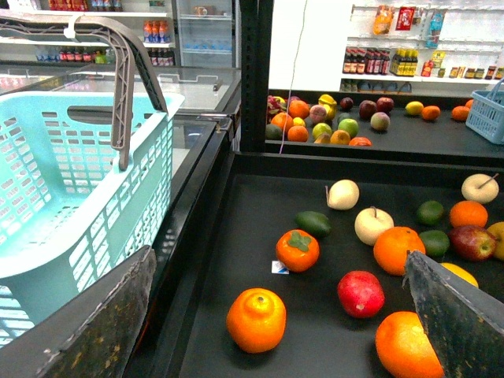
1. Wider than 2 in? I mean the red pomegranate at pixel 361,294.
yep
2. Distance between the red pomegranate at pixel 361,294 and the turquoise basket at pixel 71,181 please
20.8 in
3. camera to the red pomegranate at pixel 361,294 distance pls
20.2 in
